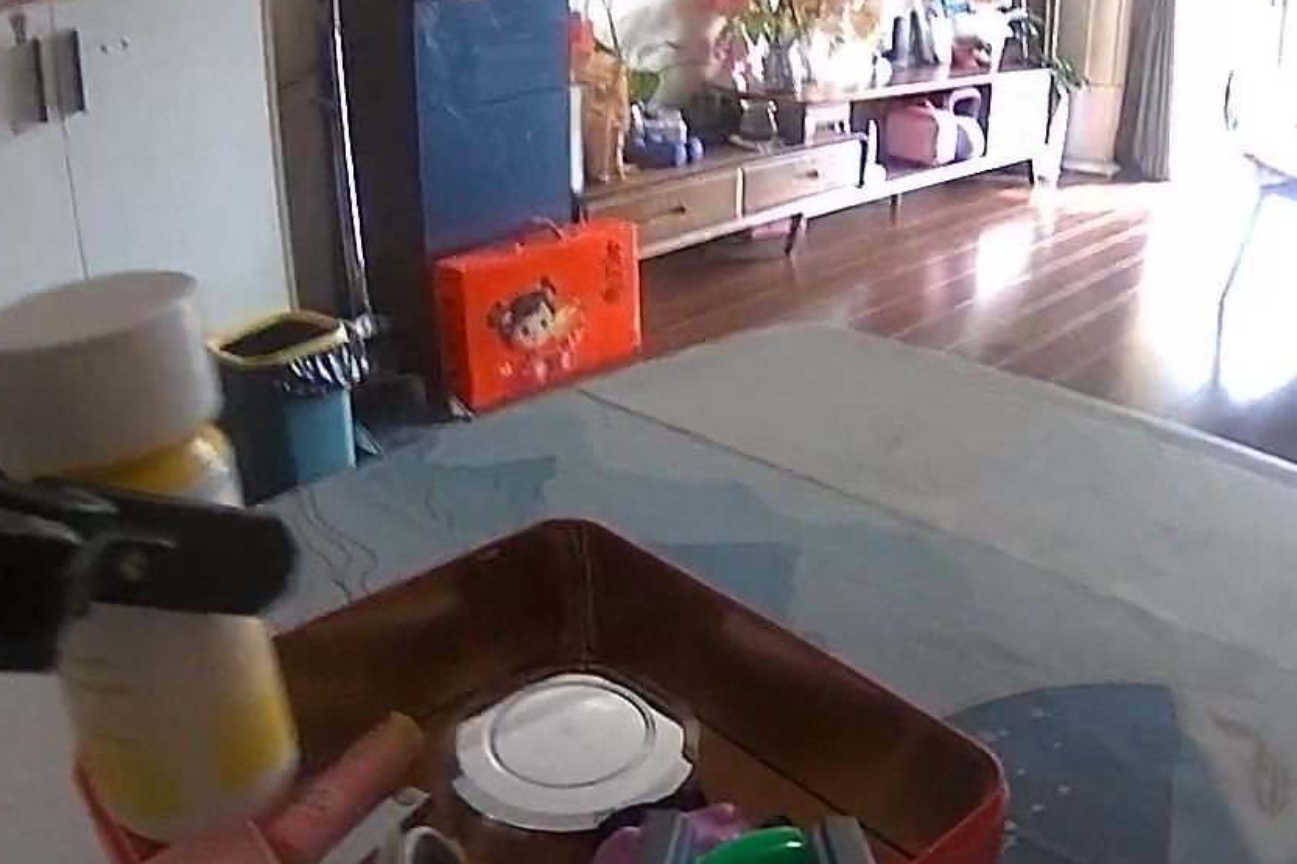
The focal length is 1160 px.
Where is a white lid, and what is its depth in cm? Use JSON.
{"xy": [567, 748], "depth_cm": 33.0}
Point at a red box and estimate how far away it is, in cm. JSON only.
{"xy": [533, 312], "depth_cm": 238.7}
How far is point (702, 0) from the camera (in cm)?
306.2
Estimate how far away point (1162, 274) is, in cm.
350.1
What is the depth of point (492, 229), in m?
2.375
